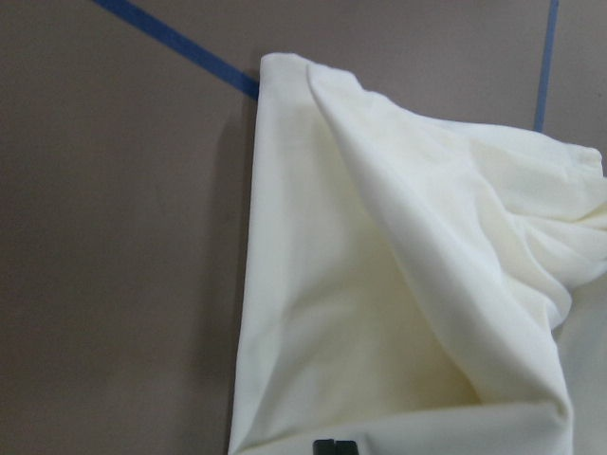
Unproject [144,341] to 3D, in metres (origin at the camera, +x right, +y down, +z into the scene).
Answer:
(-0.067, 0.047, 0.185)

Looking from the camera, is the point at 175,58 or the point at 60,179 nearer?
the point at 60,179

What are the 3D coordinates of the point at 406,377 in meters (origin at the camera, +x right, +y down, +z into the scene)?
(0.055, 0.080, 0.238)

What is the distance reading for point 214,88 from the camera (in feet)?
0.719

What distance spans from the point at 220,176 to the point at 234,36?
0.077 metres

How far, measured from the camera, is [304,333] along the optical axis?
8.51 inches

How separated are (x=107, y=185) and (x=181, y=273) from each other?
0.049 metres

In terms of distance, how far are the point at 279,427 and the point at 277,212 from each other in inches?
4.00

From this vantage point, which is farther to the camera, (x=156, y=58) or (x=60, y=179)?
(x=156, y=58)

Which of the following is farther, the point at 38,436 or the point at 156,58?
the point at 156,58

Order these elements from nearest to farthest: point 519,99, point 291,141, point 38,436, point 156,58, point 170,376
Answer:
point 38,436
point 170,376
point 156,58
point 291,141
point 519,99

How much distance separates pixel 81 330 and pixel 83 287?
0.017 metres

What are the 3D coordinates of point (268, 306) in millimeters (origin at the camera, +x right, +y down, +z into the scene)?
(-17, 37, 210)

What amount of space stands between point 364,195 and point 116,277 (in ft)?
0.376

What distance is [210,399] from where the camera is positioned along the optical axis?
0.192m

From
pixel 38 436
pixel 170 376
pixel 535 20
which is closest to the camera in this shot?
pixel 38 436

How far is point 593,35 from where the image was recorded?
1.347ft

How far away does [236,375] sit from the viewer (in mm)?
199

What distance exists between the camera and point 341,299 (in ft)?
0.751

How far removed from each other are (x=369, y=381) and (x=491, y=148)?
0.167 m

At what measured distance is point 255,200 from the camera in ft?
0.710

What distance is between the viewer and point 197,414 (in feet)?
0.621

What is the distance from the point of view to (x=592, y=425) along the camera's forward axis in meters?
0.300
